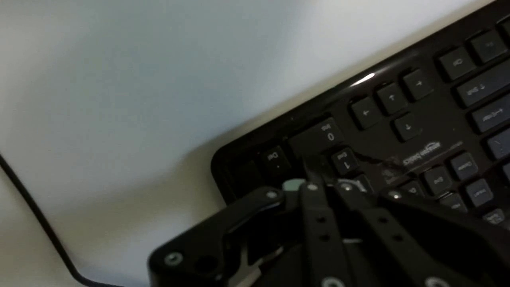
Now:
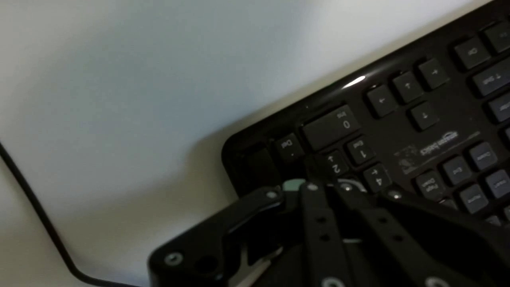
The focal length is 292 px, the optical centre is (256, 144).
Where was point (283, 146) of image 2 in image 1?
[269, 158]
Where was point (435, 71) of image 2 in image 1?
[419, 82]
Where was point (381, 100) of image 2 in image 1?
[365, 112]
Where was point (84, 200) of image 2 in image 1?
[81, 209]
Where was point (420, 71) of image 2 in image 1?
[404, 83]
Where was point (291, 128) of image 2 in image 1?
[277, 141]
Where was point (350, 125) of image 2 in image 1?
[334, 137]
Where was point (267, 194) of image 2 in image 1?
on the gripper
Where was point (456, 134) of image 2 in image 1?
[438, 144]
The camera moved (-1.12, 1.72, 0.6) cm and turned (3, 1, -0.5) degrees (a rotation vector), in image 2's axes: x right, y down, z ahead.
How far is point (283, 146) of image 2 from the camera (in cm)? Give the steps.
In image 1: (269, 158)
Lens distortion: small
Without the rotation = (269, 158) rotated by (-3, -1, 0.5) degrees = (264, 173)
Disparity in y = 173 - 146 = 27 px
Pixels from centre = 173 - 144 = 29 px
Depth = (focal length · move down - pixels from centre · move ahead) / disparity = (292 · 1.72 - 29 · 0.6) / 27 = (502.24 - 17.4) / 27 = 484.84 / 27 = 18.0 cm
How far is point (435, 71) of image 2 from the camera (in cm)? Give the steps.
In image 1: (419, 82)
Lens distortion: small
Without the rotation = (419, 82) rotated by (-3, -1, 0.5) degrees = (411, 100)
Disparity in y = 100 - 71 = 29 px
Pixels from centre = 100 - 144 = -44 px
Depth = (focal length · move down - pixels from centre · move ahead) / disparity = (292 · 1.72 - (-44) · 0.6) / 29 = (502.24 - (-26.4)) / 29 = 528.64 / 29 = 18.2 cm
